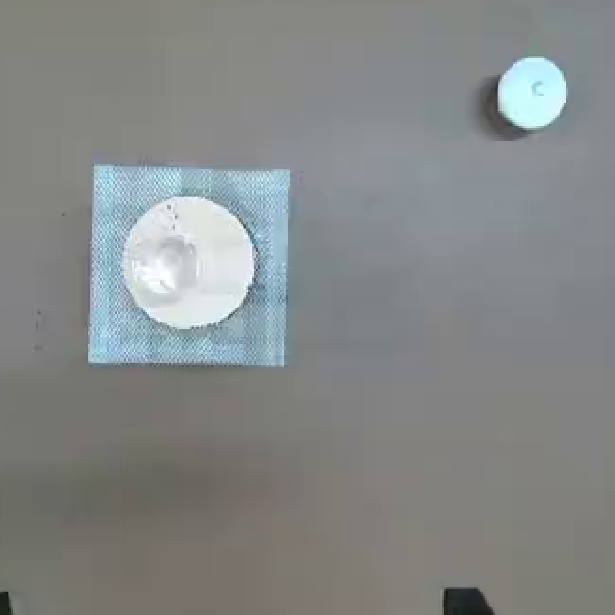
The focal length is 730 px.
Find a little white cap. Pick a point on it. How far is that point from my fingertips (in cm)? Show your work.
Where the fingertips would meet: at (235, 594), depth ≈ 15.6 cm
Little white cap: at (533, 91), depth ≈ 54.3 cm
Forward = object depth - fingertip depth = 54.3 - 15.6 = 38.7 cm
Right of the fingertips ≈ 20.2 cm
Down from the fingertips ≈ -24.1 cm
Distance = √(forward² + right² + down²) = √(38.7² + 20.2² + (-24.1)²) = 49.9 cm
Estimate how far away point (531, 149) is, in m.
0.58
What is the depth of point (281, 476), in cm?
60.6
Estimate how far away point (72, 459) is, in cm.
60.6
